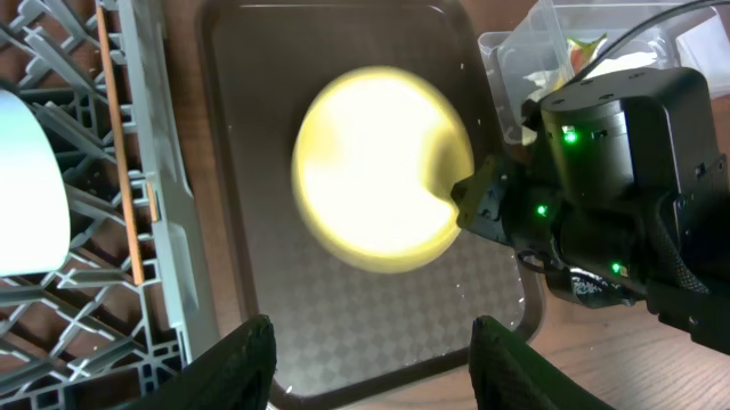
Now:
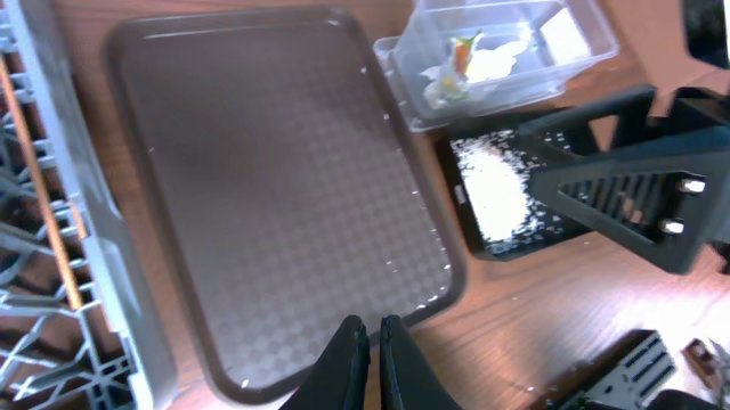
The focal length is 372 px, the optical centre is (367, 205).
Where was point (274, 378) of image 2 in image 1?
[319, 389]
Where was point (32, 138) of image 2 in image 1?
[119, 102]
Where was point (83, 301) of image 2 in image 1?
[145, 277]
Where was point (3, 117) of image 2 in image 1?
[97, 77]
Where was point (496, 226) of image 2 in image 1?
hidden
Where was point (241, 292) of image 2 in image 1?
[298, 291]
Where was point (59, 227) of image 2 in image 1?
[133, 197]
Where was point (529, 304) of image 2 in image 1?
[607, 358]
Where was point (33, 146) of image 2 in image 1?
[120, 110]
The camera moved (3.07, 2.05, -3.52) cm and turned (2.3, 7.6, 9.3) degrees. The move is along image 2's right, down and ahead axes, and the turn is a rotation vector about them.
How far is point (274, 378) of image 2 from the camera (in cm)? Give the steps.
Match in image 1: (319, 389)
Lens distortion: small
Corrected for the turn = (319, 389) rotated by (-2.3, -7.6, -9.3) degrees = (300, 422)
Disparity in y = 422 - 378 = 44 px
Pixels from centre = 422 - 205 = 217 px
Depth = (focal length * move down - pixels from centre * move ahead) / disparity = (372 * 2.05 - 217 * (-3.52)) / 44 = (762.6 - (-763.84)) / 44 = 1526.44 / 44 = 34.7 cm
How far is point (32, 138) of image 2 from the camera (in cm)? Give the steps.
Match in image 1: (119, 102)
Lens distortion: small
Corrected for the turn = (119, 102) rotated by (-2.3, -7.6, -9.3) degrees = (29, 157)
Disparity in y = 157 - 138 = 19 px
Pixels from centre = 157 - 205 = -48 px
Depth = (focal length * move down - pixels from centre * move ahead) / disparity = (372 * 2.05 - (-48) * (-3.52)) / 19 = (762.6 - 168.96) / 19 = 593.64 / 19 = 31.2 cm
